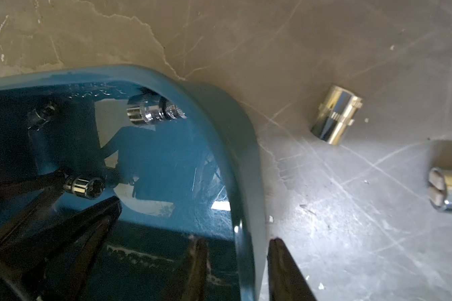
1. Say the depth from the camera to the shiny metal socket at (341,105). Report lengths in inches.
4.3in
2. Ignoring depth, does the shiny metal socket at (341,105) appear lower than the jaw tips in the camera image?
no
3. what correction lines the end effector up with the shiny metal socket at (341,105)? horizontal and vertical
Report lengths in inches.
right: 2.1in, up: 1.8in
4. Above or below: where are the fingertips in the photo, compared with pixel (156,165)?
below
